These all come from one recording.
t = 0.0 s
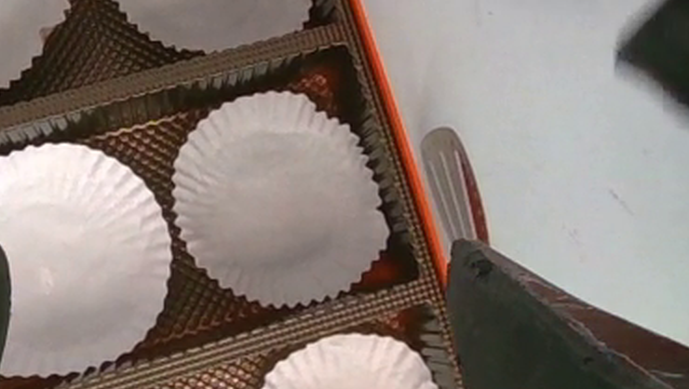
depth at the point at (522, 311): 4.5 inches
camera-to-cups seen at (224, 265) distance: 12.4 inches
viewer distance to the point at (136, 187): 12.4 inches
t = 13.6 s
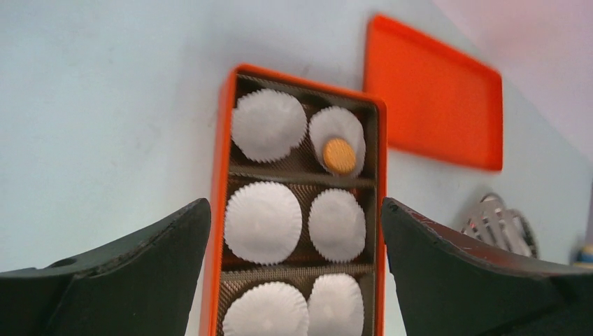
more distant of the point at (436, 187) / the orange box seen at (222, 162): the point at (436, 187)
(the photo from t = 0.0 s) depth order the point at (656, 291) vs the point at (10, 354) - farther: the point at (656, 291)
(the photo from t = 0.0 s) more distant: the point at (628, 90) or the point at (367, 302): the point at (628, 90)
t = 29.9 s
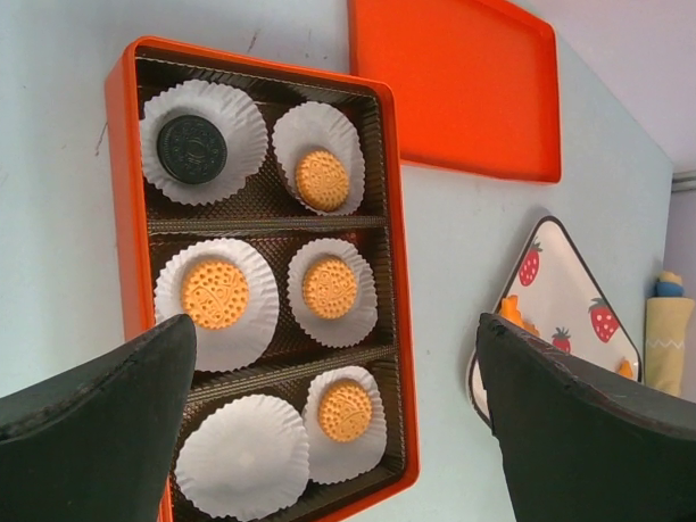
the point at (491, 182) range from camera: 21.8 inches
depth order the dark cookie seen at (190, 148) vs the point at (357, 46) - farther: the point at (357, 46)
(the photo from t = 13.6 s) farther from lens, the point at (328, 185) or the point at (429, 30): the point at (429, 30)
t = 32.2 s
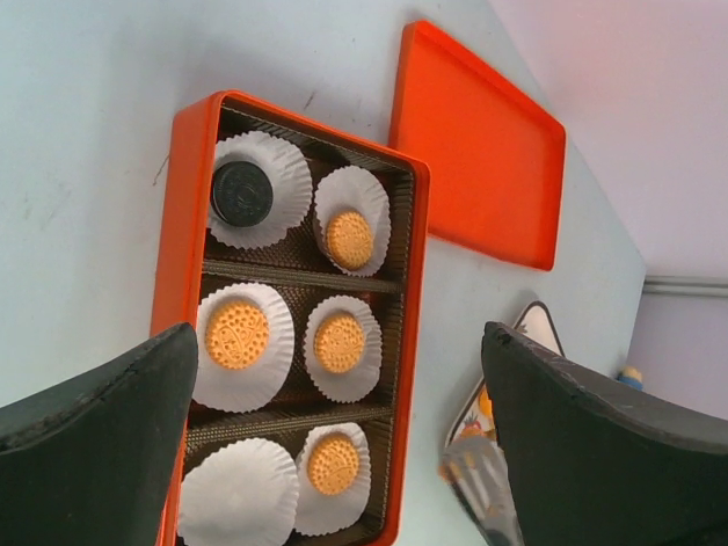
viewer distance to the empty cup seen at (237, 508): 14.3 inches
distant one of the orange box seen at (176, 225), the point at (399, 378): the point at (399, 378)
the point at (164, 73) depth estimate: 12.6 inches
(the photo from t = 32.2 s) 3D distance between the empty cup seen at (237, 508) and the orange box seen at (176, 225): 8.4 inches
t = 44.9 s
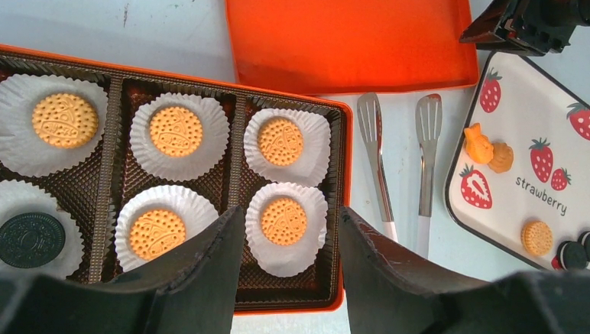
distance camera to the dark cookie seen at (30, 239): 10.3 inches
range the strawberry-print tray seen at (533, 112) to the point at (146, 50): 20.4 inches
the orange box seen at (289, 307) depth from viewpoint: 11.8 inches
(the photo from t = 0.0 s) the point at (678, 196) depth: 15.3 inches
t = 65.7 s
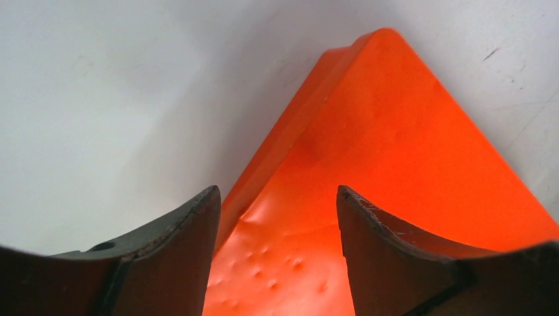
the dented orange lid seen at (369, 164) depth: 7.0 inches
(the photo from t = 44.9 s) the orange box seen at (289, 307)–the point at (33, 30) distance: 13.4 inches
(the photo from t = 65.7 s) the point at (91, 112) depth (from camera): 6.6 inches
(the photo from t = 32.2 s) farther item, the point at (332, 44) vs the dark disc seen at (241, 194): the point at (332, 44)
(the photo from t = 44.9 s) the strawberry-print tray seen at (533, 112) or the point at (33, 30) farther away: the strawberry-print tray seen at (533, 112)
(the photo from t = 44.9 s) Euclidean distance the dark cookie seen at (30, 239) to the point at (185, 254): 10.0 inches
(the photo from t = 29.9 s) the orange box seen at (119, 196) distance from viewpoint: 11.5 inches
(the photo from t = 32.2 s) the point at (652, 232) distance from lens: 33.8 inches
